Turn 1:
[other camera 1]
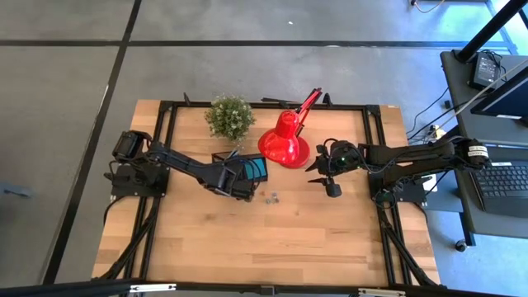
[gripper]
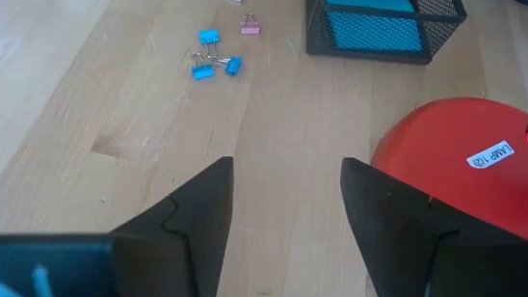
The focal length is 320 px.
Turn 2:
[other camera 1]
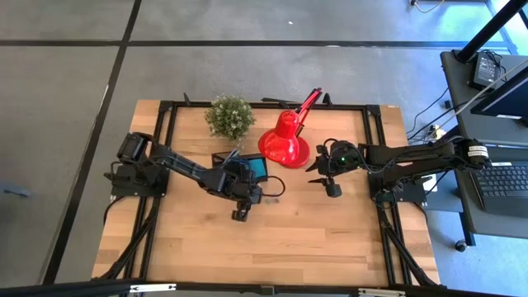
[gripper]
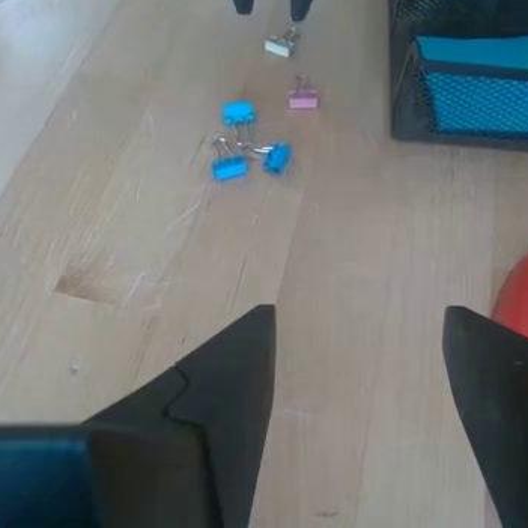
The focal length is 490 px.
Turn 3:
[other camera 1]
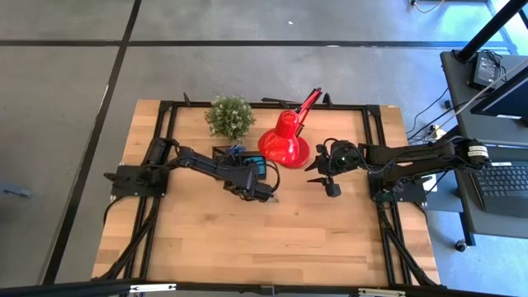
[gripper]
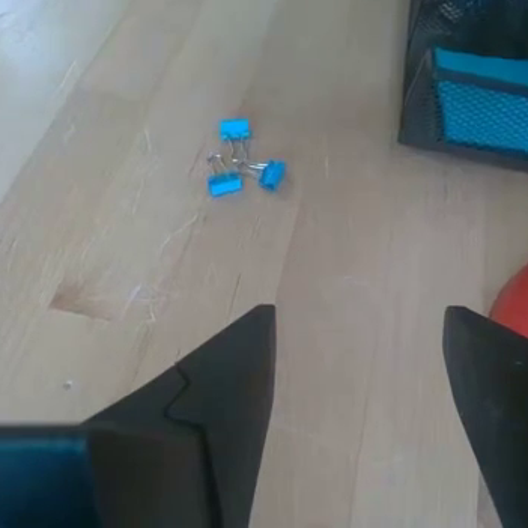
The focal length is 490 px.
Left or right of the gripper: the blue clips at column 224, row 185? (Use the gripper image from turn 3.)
left
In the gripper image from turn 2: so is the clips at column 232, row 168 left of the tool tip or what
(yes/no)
yes
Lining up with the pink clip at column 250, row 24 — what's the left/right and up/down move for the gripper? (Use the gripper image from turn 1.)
left: 0.5 in, up: 1.6 in
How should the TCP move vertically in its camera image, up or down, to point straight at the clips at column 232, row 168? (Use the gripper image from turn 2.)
up
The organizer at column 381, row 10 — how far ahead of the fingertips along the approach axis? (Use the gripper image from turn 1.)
~5.6 in
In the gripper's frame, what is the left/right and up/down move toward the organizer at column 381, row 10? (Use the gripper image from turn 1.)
right: 3.2 in, up: 2.1 in
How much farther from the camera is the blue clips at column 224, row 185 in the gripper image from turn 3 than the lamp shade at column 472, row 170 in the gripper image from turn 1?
2.1 in
